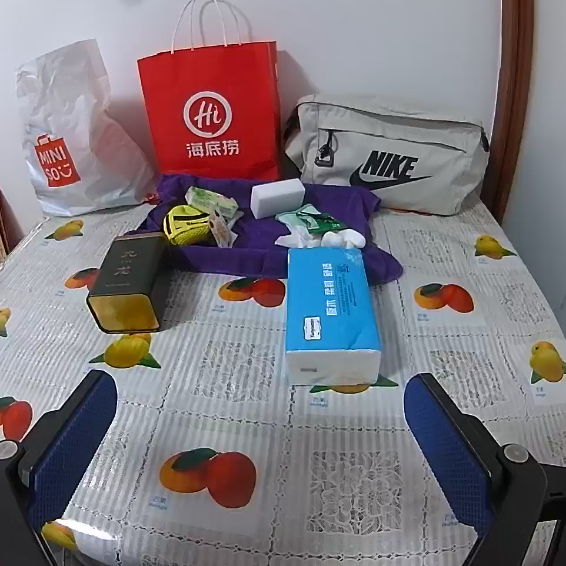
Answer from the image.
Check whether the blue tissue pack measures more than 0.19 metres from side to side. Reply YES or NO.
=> NO
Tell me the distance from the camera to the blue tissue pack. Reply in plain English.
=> 0.332 metres from the camera.
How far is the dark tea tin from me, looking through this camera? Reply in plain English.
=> That's 0.381 metres.
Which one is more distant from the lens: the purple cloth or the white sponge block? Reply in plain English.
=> The white sponge block is the more distant one.
